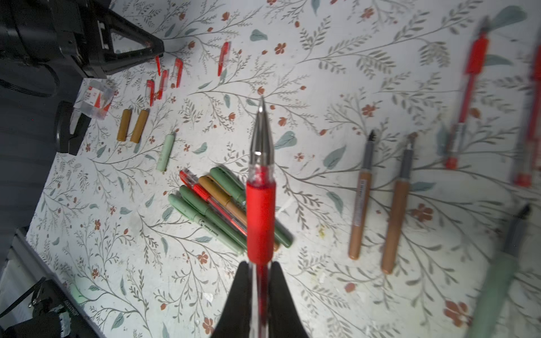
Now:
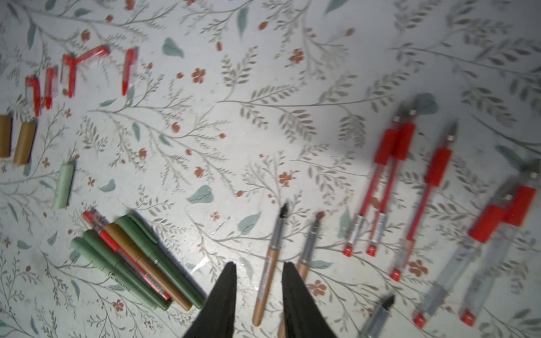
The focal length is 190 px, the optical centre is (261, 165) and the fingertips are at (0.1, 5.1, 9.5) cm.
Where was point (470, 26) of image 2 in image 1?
out of view
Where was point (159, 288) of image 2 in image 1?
[246, 230]
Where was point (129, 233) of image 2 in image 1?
[219, 181]
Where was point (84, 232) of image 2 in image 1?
[179, 189]
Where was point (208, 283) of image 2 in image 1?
[294, 223]
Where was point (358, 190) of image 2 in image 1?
[452, 105]
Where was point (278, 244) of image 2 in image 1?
[370, 170]
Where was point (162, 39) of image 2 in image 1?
[249, 31]
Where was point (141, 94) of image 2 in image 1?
[231, 73]
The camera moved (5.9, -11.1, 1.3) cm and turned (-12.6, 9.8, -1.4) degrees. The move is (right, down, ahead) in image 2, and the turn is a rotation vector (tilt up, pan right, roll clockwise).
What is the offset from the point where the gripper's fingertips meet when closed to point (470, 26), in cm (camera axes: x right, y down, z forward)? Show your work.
Match in image 1: out of view, so can't triangulate
Depth ≈ 15.6 cm
Right of the camera ≈ 17.2 cm
Down from the camera ≈ -10.7 cm
From the fingertips = (right, down, depth) - fingertips = (17.2, -10.7, 15.6) - (0.1, 5.1, 9.5) = (17.1, -15.8, 6.1) cm
Would closing now pinch that exact spot? no
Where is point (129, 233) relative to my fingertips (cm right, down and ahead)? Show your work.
Match in image 1: (219, 181)
Lens distortion: small
With the camera's turn undone = (219, 181) rotated by (12.6, -9.8, 1.4) degrees = (183, 137)
Shift in y = 137 - 233 = -96 px
Pixels from centre = 137 - 165 = -28 px
Depth = (focal length * move down - pixels from centre * move ahead) / shift = (190 * (-11.1) - (-28) * 1.3) / (-96) = (-2109 - (-36.4)) / (-96) = -2072.6 / (-96) = 21.6 cm
Right of the camera ≈ -15.1 cm
Down from the camera ≈ 7.2 cm
From the fingertips = (right, down, depth) - fingertips = (-15.1, 7.2, 21.6) - (0.1, 5.1, 9.5) = (-15.2, 2.1, 12.1) cm
Would closing now pinch that exact spot? no
